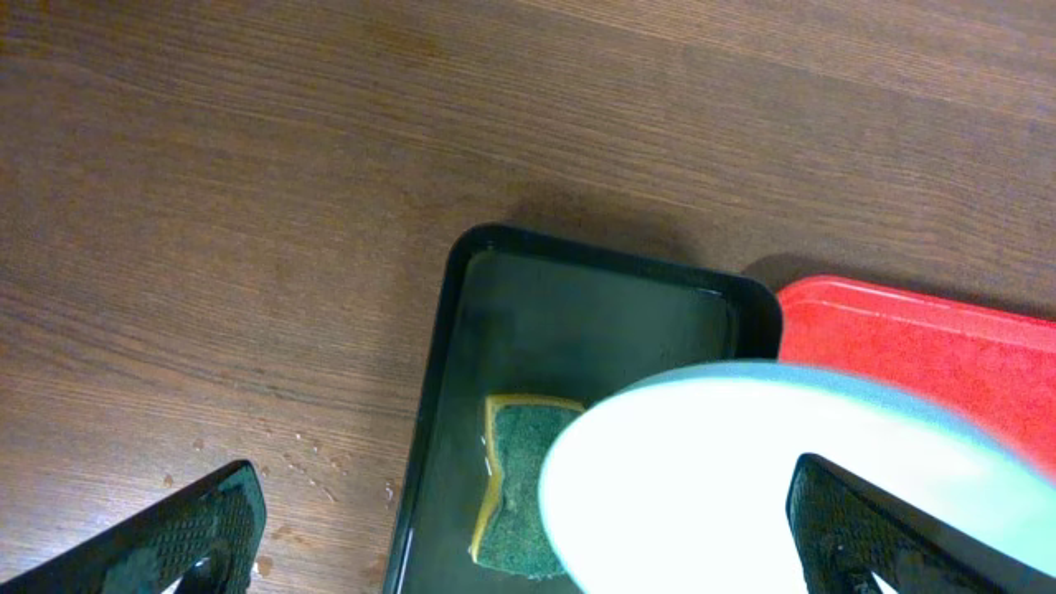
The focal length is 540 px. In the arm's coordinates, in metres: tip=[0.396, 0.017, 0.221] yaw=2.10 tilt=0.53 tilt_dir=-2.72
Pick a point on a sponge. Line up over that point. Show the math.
Sponge: pixel (525, 419)
Going straight down, the gripper lands at: (503, 382)
Gap right in the picture ≈ 0.011 m
Gap up in the picture ≈ -0.018 m
Picture right, in the arm's axes = (cos(yaw), sin(yaw)) = (cos(2.10), sin(2.10)) = (-0.505, 0.863)
Picture up, in the arm's axes = (-sin(yaw), cos(yaw)) = (-0.863, -0.505)
Move = gap right · picture right + gap up · picture up = 0.011 · (-0.505, 0.863) + (-0.018) · (-0.863, -0.505) = (0.010, 0.019) m
Target = tip + move = (0.396, 0.017) + (0.010, 0.019) = (0.406, 0.036) m
Length of the move = √(0.010² + 0.019²) = 0.021 m
Already lined up (within 0.02 m)? 0.021 ≥ 0.02, so no
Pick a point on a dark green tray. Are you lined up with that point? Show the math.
Dark green tray: pixel (570, 319)
Going straight down, the gripper lands at: (503, 382)
Gap right in the picture ≈ 0.040 m
Gap up in the picture ≈ 0.038 m
Picture right, in the arm's axes = (cos(yaw), sin(yaw)) = (cos(2.10), sin(2.10)) = (-0.505, 0.863)
Picture up, in the arm's axes = (-sin(yaw), cos(yaw)) = (-0.863, -0.505)
Move = gap right · picture right + gap up · picture up = 0.040 · (-0.505, 0.863) + 0.038 · (-0.863, -0.505) = (-0.053, 0.015) m
Target = tip + move = (0.396, 0.017) + (-0.053, 0.015) = (0.343, 0.032) m
Length of the move = √((-0.053)² + 0.015²) = 0.055 m
Lined up (within 0.02 m)? 0.055 ≥ 0.02, so no
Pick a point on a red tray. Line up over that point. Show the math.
Red tray: pixel (966, 353)
Going straight down, the gripper lands at: (503, 382)
Gap right in the picture ≈ 0.301 m
Gap up in the picture ≈ 0.018 m
Picture right, in the arm's axes = (cos(yaw), sin(yaw)) = (cos(2.10), sin(2.10)) = (-0.505, 0.863)
Picture up, in the arm's axes = (-sin(yaw), cos(yaw)) = (-0.863, -0.505)
Move = gap right · picture right + gap up · picture up = 0.301 · (-0.505, 0.863) + 0.018 · (-0.863, -0.505) = (-0.168, 0.251) m
Target = tip + move = (0.396, 0.017) + (-0.168, 0.251) = (0.228, 0.268) m
Length of the move = √((-0.168)² + 0.251²) = 0.302 m
Already lined up (within 0.02 m)? 0.302 ≥ 0.02, so no
